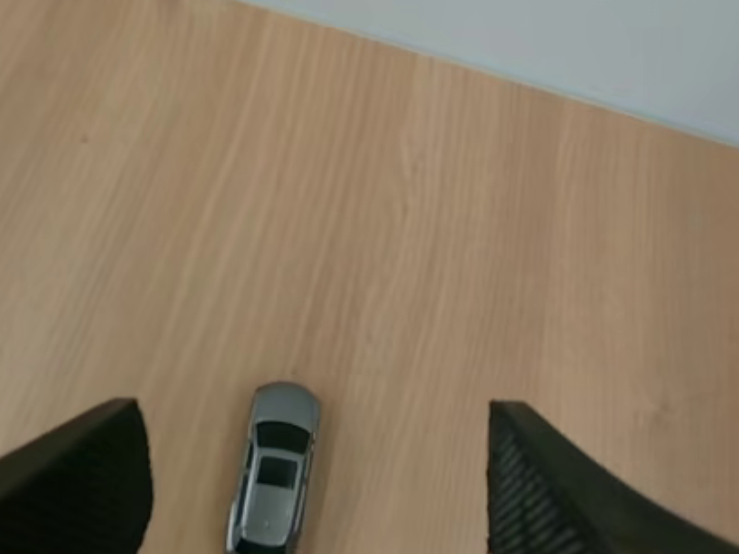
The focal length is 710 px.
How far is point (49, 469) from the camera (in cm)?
8.8
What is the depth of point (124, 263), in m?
0.294
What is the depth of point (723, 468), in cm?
31.5
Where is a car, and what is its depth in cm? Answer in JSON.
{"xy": [267, 518], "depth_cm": 24.6}
